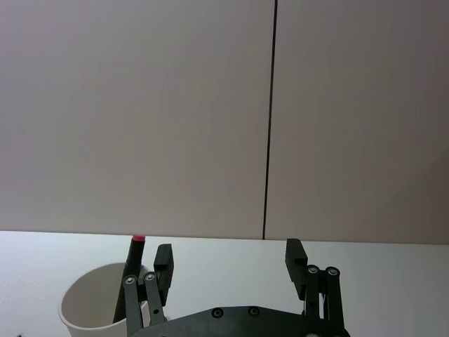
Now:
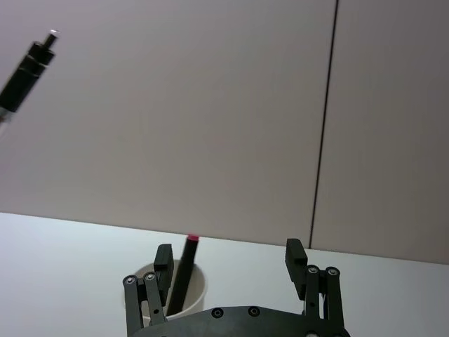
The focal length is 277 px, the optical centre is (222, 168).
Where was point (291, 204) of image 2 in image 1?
[243, 197]
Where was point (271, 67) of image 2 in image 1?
[216, 60]
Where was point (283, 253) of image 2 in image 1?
[238, 246]
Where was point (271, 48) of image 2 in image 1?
[215, 41]
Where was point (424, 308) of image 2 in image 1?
[366, 285]
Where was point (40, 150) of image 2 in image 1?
out of view
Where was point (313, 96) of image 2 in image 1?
[259, 89]
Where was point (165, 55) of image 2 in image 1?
[104, 47]
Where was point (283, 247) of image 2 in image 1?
[242, 241]
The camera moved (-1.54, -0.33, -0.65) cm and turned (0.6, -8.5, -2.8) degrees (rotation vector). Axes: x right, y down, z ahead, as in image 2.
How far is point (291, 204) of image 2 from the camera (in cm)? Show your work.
Match in image 1: (243, 197)
Lens distortion: small
With the camera's turn undone = (243, 197) rotated by (-0.6, 8.5, 2.8) degrees = (284, 203)
Parallax in x = 284 - 291 = -7 px, too small to triangulate
Estimated depth ≈ 50.9 cm
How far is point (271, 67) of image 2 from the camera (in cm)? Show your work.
Match in image 1: (216, 60)
Lens distortion: small
With the camera's turn undone = (216, 60) rotated by (-0.6, 8.5, 2.8) degrees = (262, 63)
Parallax in x = 262 - 271 = -9 px, too small to triangulate
Estimated depth ≈ 44.2 cm
